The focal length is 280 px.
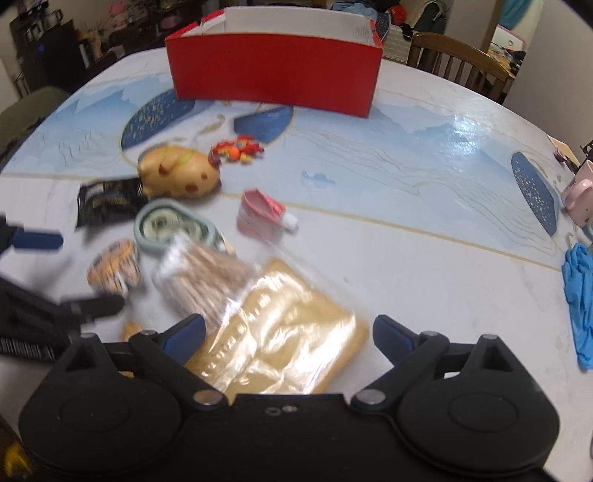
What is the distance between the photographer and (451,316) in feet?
0.663

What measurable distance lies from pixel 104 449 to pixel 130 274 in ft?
0.569

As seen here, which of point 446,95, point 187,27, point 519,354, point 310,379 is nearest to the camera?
point 310,379

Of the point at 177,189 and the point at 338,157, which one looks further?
the point at 338,157

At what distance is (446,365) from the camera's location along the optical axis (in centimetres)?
7.9

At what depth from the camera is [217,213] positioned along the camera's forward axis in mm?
244

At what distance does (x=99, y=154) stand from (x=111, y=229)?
15.0 cm

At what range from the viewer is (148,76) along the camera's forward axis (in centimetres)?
41.2

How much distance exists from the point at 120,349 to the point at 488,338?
0.422ft

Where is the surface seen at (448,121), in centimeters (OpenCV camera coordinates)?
(25.4, -21.3, 35.7)

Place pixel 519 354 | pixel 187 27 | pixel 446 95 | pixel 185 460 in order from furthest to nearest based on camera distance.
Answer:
pixel 446 95 > pixel 187 27 > pixel 519 354 > pixel 185 460

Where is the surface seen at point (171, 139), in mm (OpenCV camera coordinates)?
(-150, -143, 301)

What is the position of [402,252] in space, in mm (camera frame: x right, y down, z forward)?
(98, -1, 231)

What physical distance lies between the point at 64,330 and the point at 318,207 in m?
0.223

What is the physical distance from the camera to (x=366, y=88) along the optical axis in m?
0.290

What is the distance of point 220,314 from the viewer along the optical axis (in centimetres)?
17.7

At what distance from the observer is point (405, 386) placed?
0.061 m

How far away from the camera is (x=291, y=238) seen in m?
0.233

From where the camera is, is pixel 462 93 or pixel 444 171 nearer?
pixel 444 171

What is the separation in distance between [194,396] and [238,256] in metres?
0.172

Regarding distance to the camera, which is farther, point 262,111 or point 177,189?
point 262,111

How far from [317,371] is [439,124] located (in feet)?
1.319

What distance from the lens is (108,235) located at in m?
0.228
